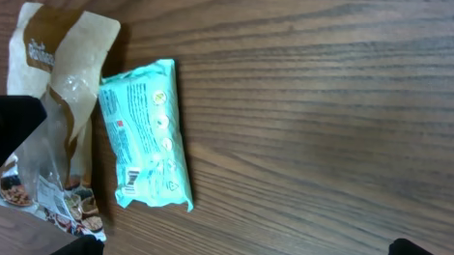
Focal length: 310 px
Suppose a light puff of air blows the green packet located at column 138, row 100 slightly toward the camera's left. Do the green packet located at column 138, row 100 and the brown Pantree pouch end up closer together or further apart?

closer together

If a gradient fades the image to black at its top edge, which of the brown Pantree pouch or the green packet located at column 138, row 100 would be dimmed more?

the brown Pantree pouch

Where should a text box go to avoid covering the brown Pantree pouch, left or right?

right

